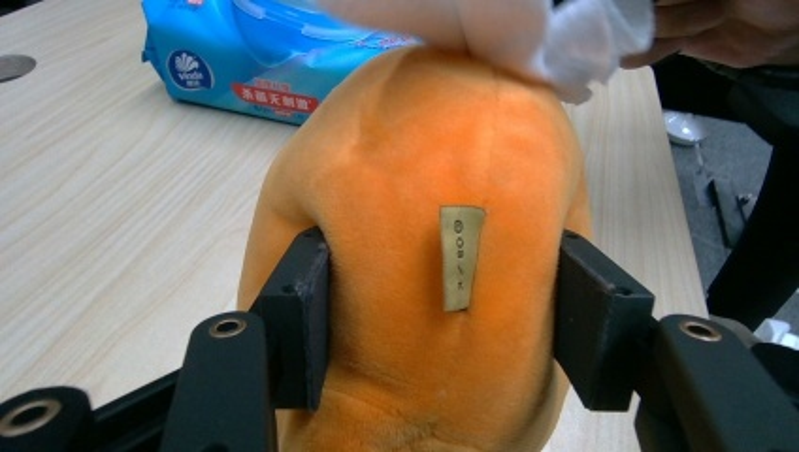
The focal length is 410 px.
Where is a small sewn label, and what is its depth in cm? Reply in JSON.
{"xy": [460, 257], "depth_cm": 7.9}
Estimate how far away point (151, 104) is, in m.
0.298
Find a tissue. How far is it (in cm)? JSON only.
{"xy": [526, 32], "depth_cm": 9.8}
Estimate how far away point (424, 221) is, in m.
0.081
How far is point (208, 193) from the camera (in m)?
0.241
